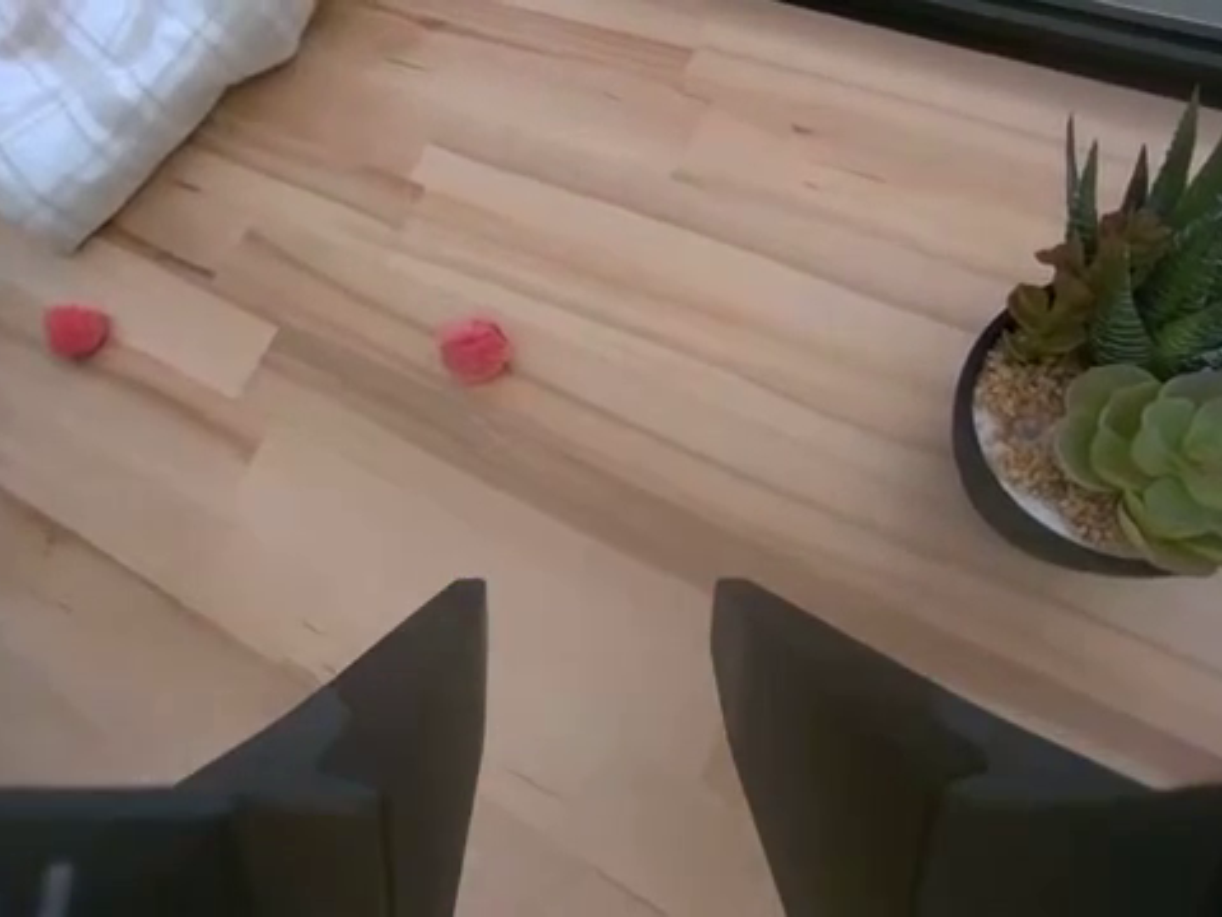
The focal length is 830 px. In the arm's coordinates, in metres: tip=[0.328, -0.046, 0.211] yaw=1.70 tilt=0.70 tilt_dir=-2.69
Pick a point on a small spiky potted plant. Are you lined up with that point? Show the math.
Small spiky potted plant: at (1154, 421)
Going straight down, the gripper lands at: (711, 674)
Offset right in the image ≈ 0.135 m
Offset up in the image ≈ 0.066 m
Image right, in the arm's axes = (cos(yaw), sin(yaw)) = (cos(1.70), sin(1.70)) = (-0.129, 0.992)
Image up, in the arm's axes = (-sin(yaw), cos(yaw)) = (-0.992, -0.129)
Move = offset right × image right + offset up × image up = 0.135 × (-0.129, 0.992) + 0.066 × (-0.992, -0.129) = (-0.083, 0.125) m
Goal = tip + move = (0.328, -0.046) + (-0.083, 0.125) = (0.245, 0.079) m
Distance to move = √((-0.083)² + 0.125²) = 0.150 m
Lined up (within 0.02 m)? 0.150 ≥ 0.02, so no
